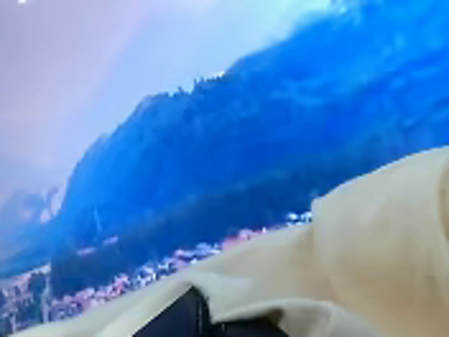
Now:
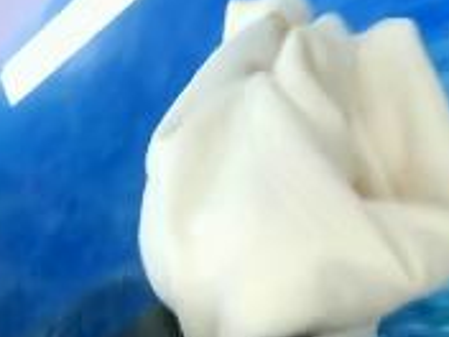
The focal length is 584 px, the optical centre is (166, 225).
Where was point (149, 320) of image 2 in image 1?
on the gripper
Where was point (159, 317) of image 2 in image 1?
on the gripper
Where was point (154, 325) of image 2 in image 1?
on the gripper
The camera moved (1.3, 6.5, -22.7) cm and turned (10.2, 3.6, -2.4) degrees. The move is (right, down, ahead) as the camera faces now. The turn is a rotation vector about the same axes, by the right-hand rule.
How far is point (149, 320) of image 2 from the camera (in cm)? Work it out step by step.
Match in image 1: it moves with the camera, so can't triangulate
Depth by eye ≈ 14.5 cm
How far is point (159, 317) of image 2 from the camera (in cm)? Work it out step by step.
Match in image 1: it moves with the camera, so can't triangulate
Depth by eye ≈ 14.7 cm
